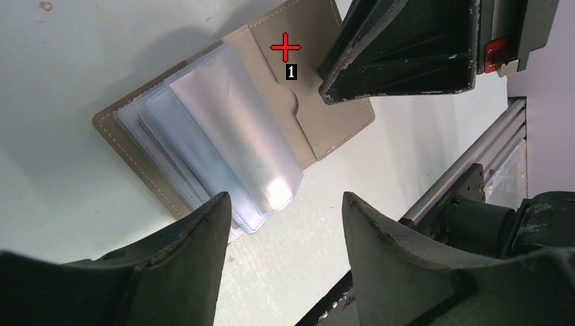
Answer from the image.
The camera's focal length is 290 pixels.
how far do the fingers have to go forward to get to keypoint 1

8.7 cm

